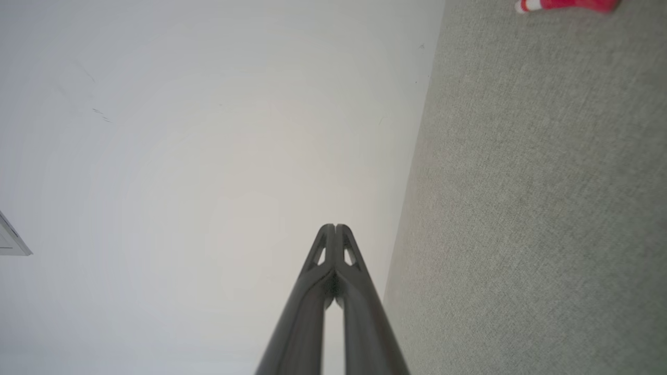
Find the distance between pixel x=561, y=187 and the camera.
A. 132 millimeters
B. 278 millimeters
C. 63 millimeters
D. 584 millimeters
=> A
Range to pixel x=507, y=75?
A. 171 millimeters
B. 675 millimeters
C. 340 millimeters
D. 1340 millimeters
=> A
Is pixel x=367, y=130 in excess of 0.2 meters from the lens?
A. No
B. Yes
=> B
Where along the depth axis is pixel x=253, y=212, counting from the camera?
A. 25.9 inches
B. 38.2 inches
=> A
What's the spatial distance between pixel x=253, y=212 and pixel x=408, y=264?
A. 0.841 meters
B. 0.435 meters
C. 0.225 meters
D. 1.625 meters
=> B
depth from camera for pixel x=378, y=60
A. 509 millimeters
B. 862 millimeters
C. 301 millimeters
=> A
